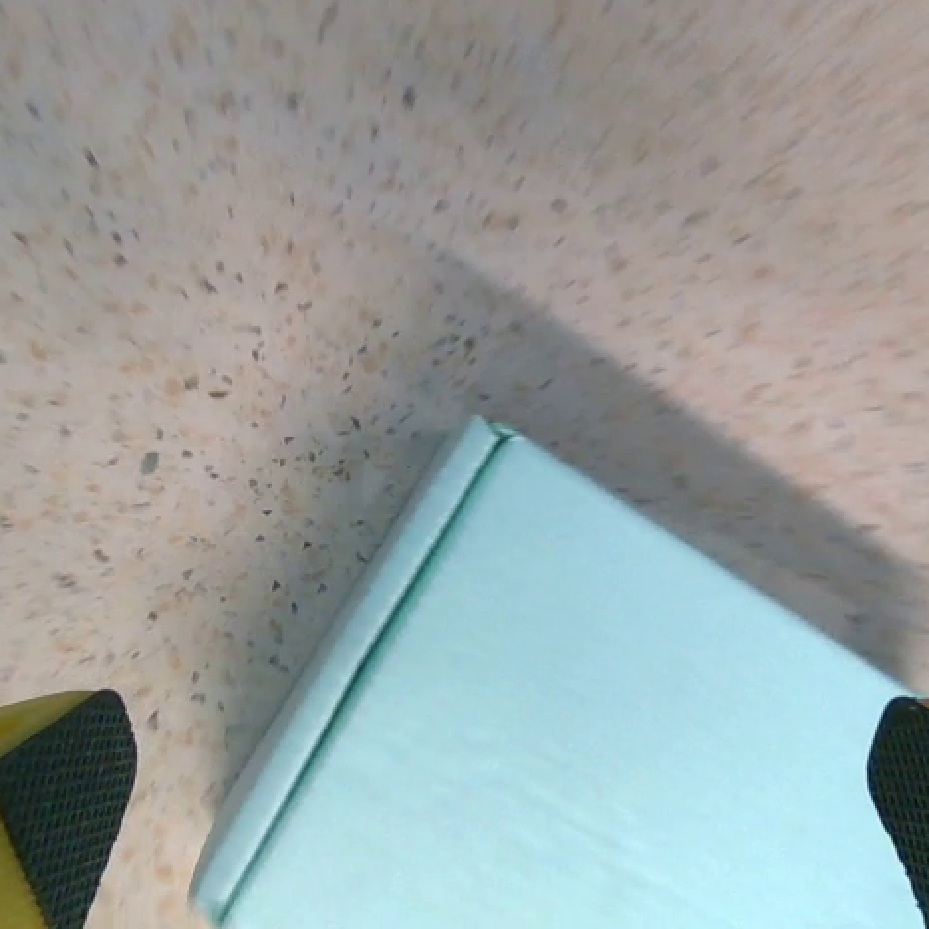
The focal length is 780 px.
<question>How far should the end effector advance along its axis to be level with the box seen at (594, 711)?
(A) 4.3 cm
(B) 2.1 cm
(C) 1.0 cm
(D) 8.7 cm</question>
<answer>A</answer>
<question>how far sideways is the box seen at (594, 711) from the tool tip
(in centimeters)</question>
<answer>Right by 1.7 cm.</answer>
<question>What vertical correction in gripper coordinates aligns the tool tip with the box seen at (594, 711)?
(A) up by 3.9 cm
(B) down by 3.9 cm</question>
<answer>B</answer>
